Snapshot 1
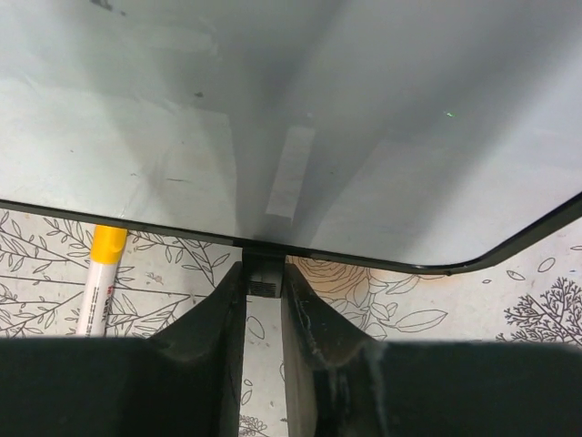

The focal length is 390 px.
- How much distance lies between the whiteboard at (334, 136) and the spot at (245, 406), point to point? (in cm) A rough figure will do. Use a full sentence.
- Taking depth into account, the whiteboard at (334, 136) and the spot at (245, 406) are 13cm apart.
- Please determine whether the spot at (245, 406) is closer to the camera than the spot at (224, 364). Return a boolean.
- False
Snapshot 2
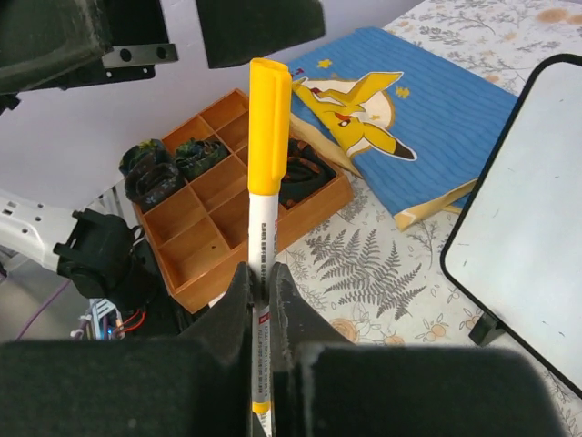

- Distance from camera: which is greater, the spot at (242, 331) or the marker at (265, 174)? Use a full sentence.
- Comparing the marker at (265, 174) and the spot at (242, 331), the more distant object is the marker at (265, 174).
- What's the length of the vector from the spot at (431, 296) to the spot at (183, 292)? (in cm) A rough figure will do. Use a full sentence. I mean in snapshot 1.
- The direct distance between the spot at (431, 296) and the spot at (183, 292) works out to 10cm.
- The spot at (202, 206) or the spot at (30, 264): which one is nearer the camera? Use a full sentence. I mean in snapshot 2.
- Of the spot at (202, 206) and the spot at (30, 264), the shallower in depth is the spot at (202, 206).
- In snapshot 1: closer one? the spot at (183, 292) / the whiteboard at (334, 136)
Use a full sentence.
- Comparing how far the spot at (183, 292) and the whiteboard at (334, 136) are from the camera, the nearer is the whiteboard at (334, 136).
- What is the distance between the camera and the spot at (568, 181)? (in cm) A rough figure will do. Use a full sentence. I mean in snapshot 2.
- The range from the camera to the spot at (568, 181) is 29cm.
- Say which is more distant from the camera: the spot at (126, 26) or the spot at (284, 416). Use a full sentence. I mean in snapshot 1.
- Between the spot at (126, 26) and the spot at (284, 416), the more distant from the lens is the spot at (284, 416).
